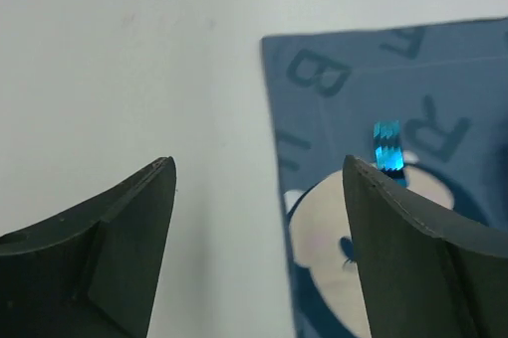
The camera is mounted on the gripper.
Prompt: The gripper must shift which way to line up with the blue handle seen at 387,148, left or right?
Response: right

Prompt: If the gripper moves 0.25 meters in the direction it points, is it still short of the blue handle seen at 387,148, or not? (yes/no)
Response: no

